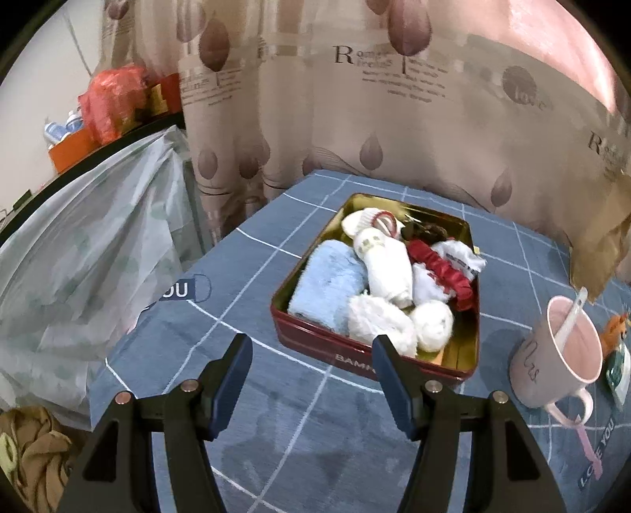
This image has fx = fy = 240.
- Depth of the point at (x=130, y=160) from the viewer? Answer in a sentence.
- The camera sees the point at (x=130, y=160) at a depth of 442 millimetres.
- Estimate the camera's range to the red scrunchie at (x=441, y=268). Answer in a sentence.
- The distance between the lens and the red scrunchie at (x=441, y=268) is 226 millimetres.
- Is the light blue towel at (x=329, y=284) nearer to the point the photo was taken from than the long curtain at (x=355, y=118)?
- yes
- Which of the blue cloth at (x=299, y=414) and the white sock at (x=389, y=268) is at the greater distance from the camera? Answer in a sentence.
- Of the blue cloth at (x=299, y=414) and the white sock at (x=389, y=268), the more distant from the viewpoint is the white sock.
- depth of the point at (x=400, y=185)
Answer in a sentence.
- The depth of the point at (x=400, y=185) is 455 millimetres.
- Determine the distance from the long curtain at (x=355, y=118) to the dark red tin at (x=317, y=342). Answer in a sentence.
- The vector from the long curtain at (x=355, y=118) to the dark red tin at (x=317, y=342) has a length of 434 millimetres.
